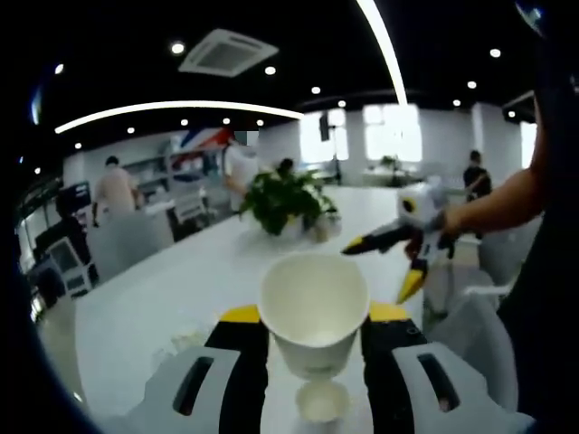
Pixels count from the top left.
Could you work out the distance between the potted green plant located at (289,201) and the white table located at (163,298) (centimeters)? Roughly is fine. 59 centimeters
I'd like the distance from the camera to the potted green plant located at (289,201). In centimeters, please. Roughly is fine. 72 centimeters
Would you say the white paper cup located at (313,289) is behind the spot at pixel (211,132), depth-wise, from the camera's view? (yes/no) no
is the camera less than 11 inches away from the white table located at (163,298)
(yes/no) no
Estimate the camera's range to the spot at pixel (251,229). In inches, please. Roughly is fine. 41 inches
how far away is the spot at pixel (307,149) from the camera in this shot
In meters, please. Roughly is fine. 6.03 meters
